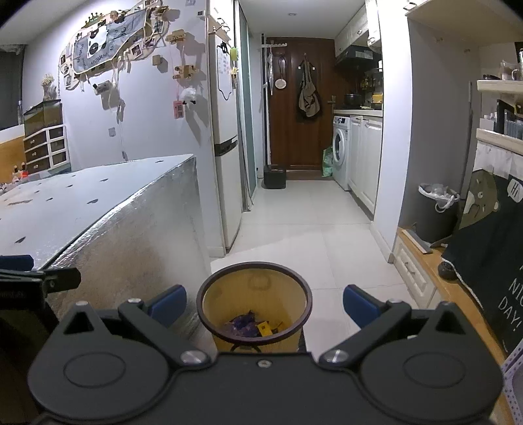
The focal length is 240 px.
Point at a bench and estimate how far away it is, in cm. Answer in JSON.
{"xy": [81, 203], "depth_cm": 39.4}
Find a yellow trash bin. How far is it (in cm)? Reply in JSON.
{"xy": [255, 307], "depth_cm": 66.3}
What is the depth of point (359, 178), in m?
2.130
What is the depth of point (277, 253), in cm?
158.9
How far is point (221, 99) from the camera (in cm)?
124.3
